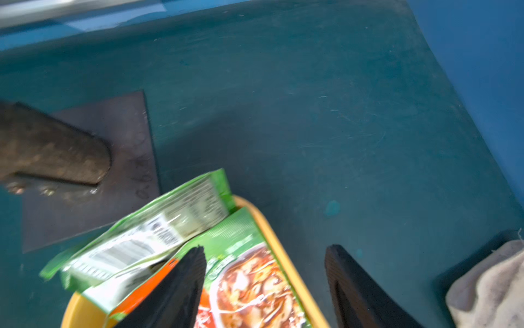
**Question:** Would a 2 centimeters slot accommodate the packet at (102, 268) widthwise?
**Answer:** no

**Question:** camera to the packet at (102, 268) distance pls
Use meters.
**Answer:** around 0.129 meters

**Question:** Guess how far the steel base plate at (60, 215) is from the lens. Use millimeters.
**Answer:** around 203 millimeters

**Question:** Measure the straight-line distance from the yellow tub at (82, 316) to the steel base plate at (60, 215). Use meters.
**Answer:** around 0.123 meters

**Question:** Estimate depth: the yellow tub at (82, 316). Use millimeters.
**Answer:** around 135 millimeters

